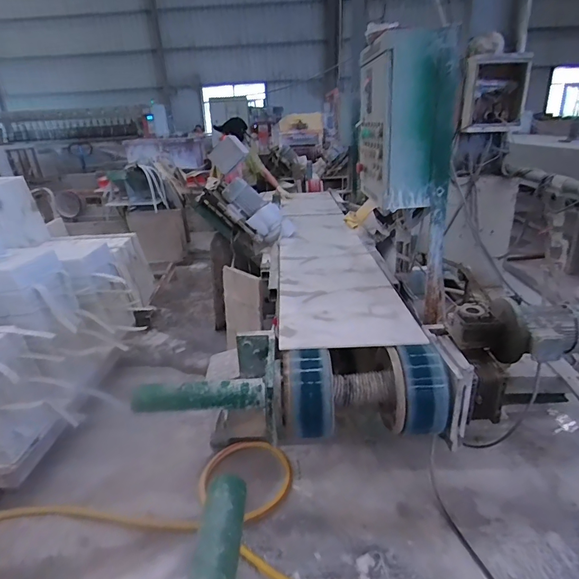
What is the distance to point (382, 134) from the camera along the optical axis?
4.026ft

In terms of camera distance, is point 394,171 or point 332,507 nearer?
point 394,171

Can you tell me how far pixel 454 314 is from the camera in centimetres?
124.8

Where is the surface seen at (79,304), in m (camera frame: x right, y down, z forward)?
(-1.021, 0.073, 1.960)

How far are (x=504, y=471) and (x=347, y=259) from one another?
44.41 inches

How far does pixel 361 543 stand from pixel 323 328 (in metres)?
0.79

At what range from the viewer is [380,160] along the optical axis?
1.27 metres

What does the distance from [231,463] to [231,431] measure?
0.15 m

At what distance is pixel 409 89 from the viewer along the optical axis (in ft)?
3.72

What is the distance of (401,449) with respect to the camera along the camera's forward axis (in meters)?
1.74

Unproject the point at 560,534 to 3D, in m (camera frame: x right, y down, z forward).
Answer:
(0.960, 0.868, 1.433)

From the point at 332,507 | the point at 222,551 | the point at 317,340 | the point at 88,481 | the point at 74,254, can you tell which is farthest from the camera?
the point at 74,254

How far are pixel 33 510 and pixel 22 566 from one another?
0.673 feet

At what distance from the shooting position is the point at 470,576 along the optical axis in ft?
4.31

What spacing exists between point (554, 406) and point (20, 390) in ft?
8.09

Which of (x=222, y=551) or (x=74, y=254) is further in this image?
(x=74, y=254)

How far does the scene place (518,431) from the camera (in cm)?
180.7

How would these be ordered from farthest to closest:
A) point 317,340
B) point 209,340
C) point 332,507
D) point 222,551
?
point 209,340, point 332,507, point 317,340, point 222,551

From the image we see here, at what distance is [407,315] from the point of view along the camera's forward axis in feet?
4.49

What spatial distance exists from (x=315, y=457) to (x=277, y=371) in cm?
80.5

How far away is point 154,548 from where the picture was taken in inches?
55.19

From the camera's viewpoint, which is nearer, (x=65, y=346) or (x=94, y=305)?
(x=65, y=346)

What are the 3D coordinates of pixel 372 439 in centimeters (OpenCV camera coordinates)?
(36.4, 65.5, 176.5)
